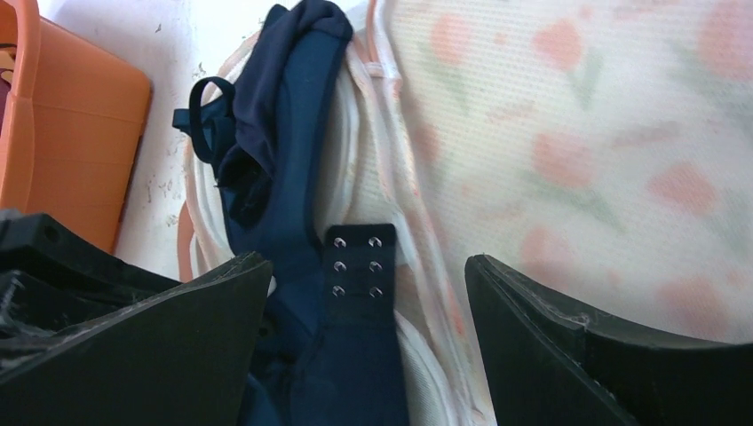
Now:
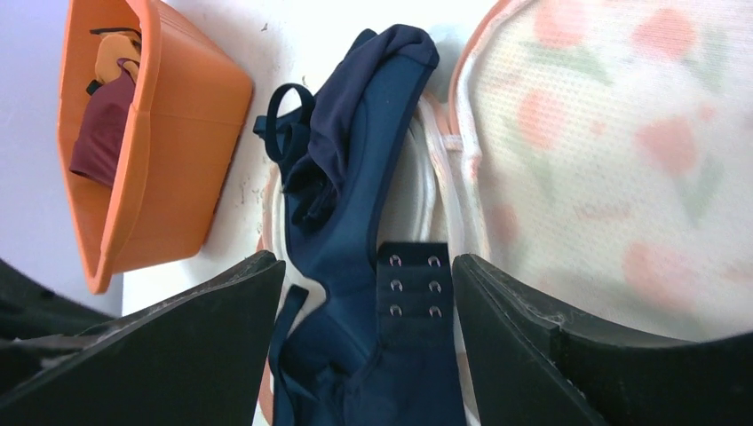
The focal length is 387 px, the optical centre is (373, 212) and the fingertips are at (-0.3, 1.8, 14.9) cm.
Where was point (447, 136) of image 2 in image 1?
[369, 63]
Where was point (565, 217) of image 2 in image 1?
[479, 123]
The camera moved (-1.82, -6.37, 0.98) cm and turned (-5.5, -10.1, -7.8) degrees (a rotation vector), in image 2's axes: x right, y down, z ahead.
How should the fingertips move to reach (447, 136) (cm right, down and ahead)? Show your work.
In image 1: (369, 63)
Lens distortion: small
Without the rotation = (369, 63) rotated by (5.5, 10.1, 7.8) degrees = (463, 21)
Disparity in y = 21 − 136 = -115 px
Pixels from centre = 21 − 212 = -191 px
Depth = (focal length × move down − pixels from centre × move ahead) ÷ disparity = (387 × (-6.37) − (-191) × 0.98) ÷ (-115) = (-2465.19 − (-187.18)) ÷ (-115) = -2278.01 ÷ (-115) = 19.8 cm
Right of the camera = (x − centre x) × depth ÷ focal length = (447 − 373) × 19.8 ÷ 387 = 3.8 cm
Down from the camera = (y − centre y) × depth ÷ focal length = (136 − 212) × 19.8 ÷ 387 = -3.9 cm
From the fingertips = (right, down, depth) − fingertips = (3.8, -3.9, 19.8) − (-0.3, 1.8, 14.9) = (4.1, -5.7, 4.9) cm
If I closed now, would that point be between the fingertips? no
